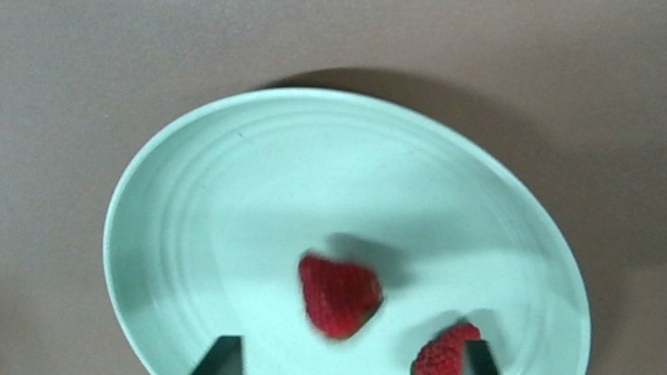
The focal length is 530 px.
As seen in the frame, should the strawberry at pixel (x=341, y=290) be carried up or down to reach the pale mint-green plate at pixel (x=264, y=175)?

Up

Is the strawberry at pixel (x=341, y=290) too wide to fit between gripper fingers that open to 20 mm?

Yes

